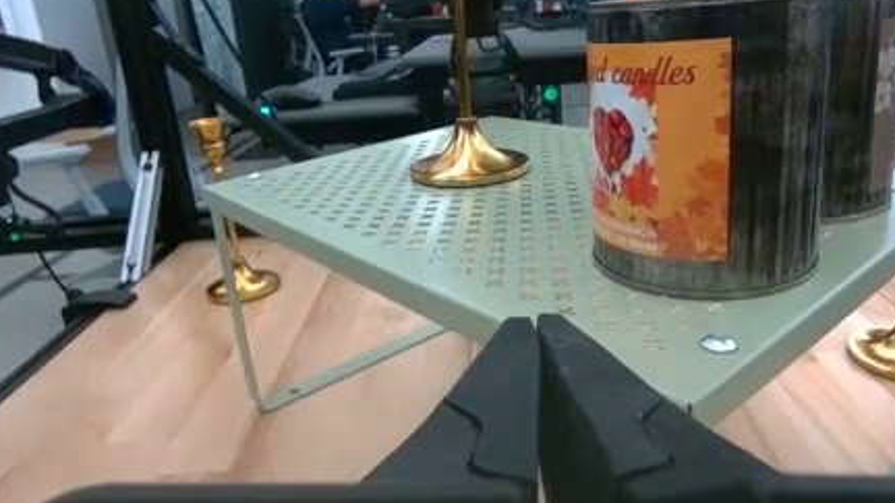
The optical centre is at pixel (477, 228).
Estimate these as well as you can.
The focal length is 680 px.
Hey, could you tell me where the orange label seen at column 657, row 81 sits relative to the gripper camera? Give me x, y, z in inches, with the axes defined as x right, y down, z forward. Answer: 2.0, -1.7, 7.5
